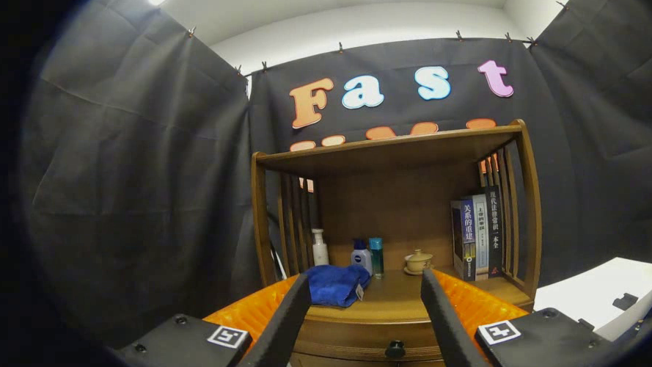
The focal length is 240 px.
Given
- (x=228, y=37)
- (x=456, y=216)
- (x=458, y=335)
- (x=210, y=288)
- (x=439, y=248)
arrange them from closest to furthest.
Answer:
(x=458, y=335)
(x=456, y=216)
(x=439, y=248)
(x=210, y=288)
(x=228, y=37)

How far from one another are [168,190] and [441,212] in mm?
1044

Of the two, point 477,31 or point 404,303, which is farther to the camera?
point 477,31

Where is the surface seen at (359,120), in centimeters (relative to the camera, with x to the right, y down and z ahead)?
(18.4, -40.9, 131.4)

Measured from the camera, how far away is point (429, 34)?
1479 mm

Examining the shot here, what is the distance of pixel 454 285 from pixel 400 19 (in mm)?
2427

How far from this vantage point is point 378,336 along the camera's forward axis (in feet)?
1.29

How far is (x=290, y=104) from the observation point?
150.8 cm

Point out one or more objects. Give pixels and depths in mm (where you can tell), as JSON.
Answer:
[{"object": "white table", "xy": [606, 294]}, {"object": "white bottle", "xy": [320, 247], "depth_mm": 731}, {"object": "dark round knob", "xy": [394, 349], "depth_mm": 358}, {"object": "small lidded cup", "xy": [418, 262], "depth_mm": 635}, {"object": "white-and-blue bottle", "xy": [361, 255], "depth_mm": 708}, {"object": "crumpled blue cloth", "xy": [337, 285], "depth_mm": 510}]

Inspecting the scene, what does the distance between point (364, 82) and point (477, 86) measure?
71.2 centimetres

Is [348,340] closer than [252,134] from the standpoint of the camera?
Yes

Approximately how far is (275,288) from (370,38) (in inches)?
81.95

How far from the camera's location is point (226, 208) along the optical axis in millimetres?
1184

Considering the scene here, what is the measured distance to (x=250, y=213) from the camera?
4.367 ft

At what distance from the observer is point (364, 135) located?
50.64 inches

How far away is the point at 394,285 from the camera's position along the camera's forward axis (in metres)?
0.59

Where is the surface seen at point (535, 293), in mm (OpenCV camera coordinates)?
(399, 261, 287)

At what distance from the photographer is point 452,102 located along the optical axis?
1158mm
